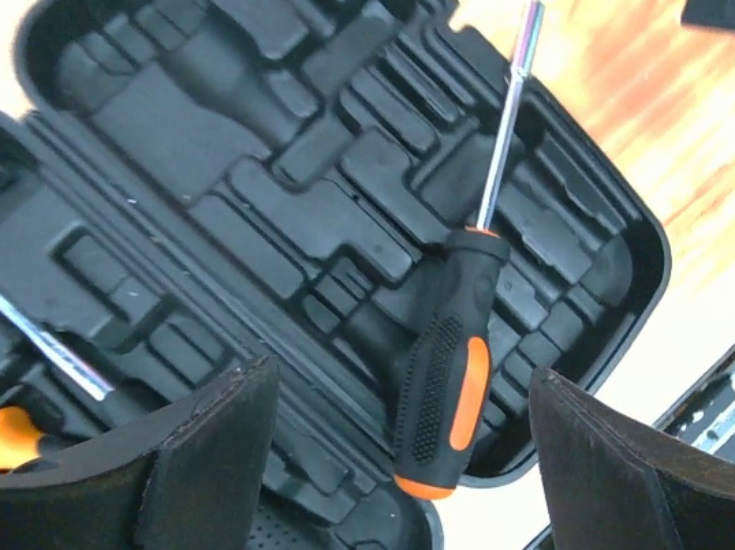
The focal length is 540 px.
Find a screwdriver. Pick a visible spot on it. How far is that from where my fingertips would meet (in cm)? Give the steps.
Where the fingertips would meet: pixel (401, 375), depth: about 14.9 cm
Screwdriver: pixel (443, 396), depth: about 18.2 cm
Forward = object depth - fingertip depth = 18.2 - 14.9 = 3.3 cm
Right of the fingertips: about 1.4 cm
Down from the fingertips: about 1.1 cm
Total distance = sqrt(forward^2 + right^2 + down^2) = sqrt(3.3^2 + 1.4^2 + 1.1^2) = 3.7 cm
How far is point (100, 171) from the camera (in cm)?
19.1
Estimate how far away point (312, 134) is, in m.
0.227
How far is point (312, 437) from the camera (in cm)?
20.7
